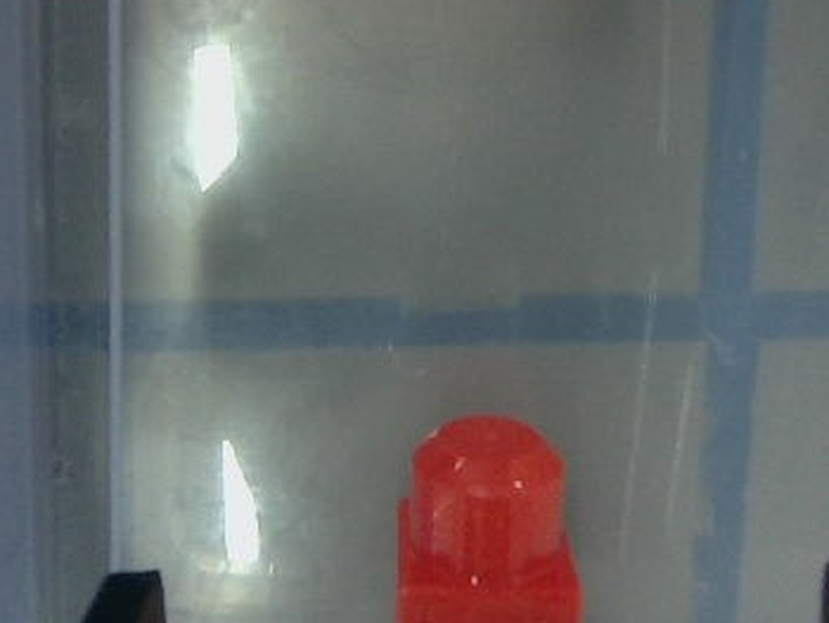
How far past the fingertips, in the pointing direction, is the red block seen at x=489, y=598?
approximately 1.3 inches
